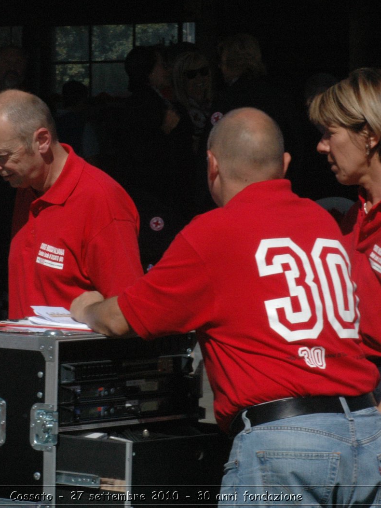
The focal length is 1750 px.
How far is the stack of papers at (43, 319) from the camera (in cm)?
596.1
